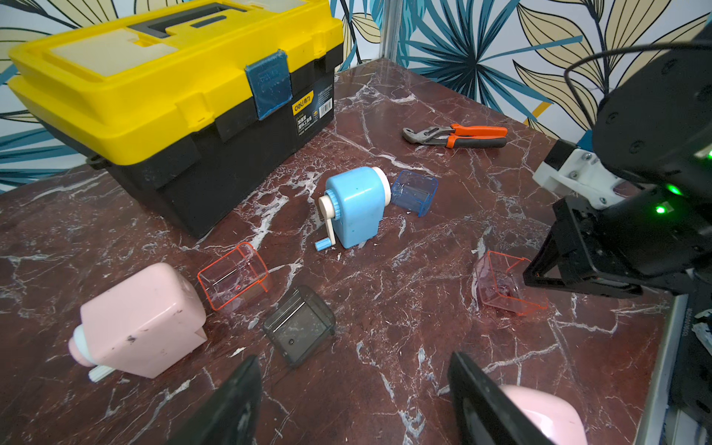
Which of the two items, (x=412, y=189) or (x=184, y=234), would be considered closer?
(x=184, y=234)

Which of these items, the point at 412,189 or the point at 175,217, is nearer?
the point at 175,217

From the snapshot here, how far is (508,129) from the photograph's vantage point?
1.694ft

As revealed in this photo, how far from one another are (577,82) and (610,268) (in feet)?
1.57

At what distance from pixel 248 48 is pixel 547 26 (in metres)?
0.55

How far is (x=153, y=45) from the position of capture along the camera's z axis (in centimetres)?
24.5

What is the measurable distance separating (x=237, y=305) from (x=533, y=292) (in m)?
0.35

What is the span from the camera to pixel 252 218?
0.35 metres

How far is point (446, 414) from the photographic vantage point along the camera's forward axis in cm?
22.8

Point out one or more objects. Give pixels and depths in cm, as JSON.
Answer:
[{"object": "blue tray", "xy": [416, 193], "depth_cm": 39.0}, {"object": "grey tray", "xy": [298, 325], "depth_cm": 26.8}]

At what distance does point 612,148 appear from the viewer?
14.6 centimetres

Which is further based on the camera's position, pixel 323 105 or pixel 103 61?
pixel 323 105

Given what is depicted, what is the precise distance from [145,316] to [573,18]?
0.73m

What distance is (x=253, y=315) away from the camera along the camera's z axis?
0.894 feet

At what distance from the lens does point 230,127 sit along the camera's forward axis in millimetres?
279

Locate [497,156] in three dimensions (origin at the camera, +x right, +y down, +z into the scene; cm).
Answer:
(26.3, -11.2, 46.1)

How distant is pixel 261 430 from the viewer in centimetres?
21.5

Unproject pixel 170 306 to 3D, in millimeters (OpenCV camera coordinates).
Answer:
(-148, 64, 198)
